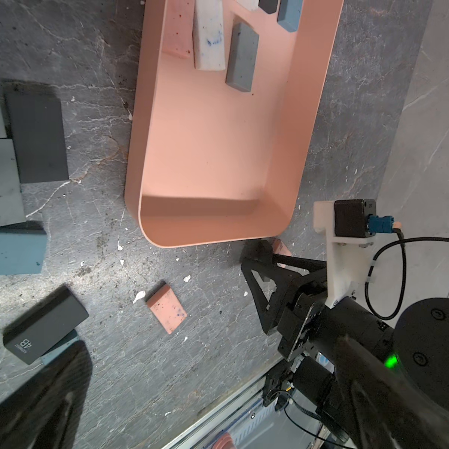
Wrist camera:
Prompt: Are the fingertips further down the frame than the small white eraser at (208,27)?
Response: Yes.

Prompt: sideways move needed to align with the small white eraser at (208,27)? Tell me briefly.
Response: Close to 0.4 cm to the left.

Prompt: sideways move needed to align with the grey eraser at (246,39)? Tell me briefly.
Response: Close to 2.7 cm to the right.

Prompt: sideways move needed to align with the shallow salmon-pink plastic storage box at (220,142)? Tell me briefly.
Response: Close to 0.7 cm to the right.

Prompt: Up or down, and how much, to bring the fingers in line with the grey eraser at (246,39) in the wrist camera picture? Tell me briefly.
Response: About 11.6 cm up.

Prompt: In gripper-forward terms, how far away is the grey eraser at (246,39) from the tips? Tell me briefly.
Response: Approximately 18.9 cm.

